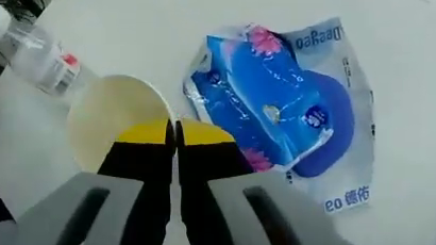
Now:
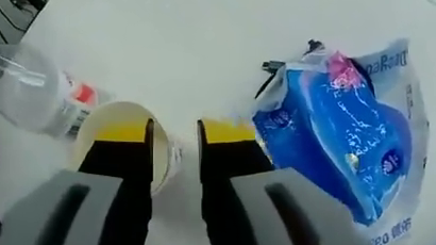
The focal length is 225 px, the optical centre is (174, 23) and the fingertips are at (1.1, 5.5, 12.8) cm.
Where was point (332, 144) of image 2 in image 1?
[250, 97]
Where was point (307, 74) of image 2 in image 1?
[229, 42]
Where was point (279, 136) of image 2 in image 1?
[212, 93]
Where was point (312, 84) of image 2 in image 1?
[233, 50]
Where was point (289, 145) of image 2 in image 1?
[220, 99]
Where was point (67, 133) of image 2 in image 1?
[56, 86]
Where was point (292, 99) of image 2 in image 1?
[216, 61]
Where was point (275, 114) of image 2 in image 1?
[210, 75]
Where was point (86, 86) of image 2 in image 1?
[71, 55]
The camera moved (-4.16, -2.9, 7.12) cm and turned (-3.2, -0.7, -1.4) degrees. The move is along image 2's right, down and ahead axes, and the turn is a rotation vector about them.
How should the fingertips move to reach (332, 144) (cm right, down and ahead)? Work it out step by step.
Match in image 1: (250, 97)
Lens distortion: too large to triangulate
Estimated depth ~ 10.7 cm
Right of the camera ~ 10.7 cm
Down from the camera ~ 8.2 cm
From the fingertips = (right, down, depth) - fingertips = (10.7, 8.2, 10.7) - (1.1, 5.5, 12.8) = (9.6, 2.7, -2.1) cm
Between the fingers? no
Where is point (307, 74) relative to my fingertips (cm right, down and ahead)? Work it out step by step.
Match in image 1: (229, 42)
Lens distortion: too large to triangulate
Estimated depth ~ 13.9 cm
Right of the camera ~ 9.7 cm
Down from the camera ~ 3.7 cm
From the fingertips = (right, down, depth) - fingertips = (9.7, 3.7, 13.9) - (1.1, 5.5, 12.8) = (8.6, -1.8, 1.1) cm
Between the fingers? no
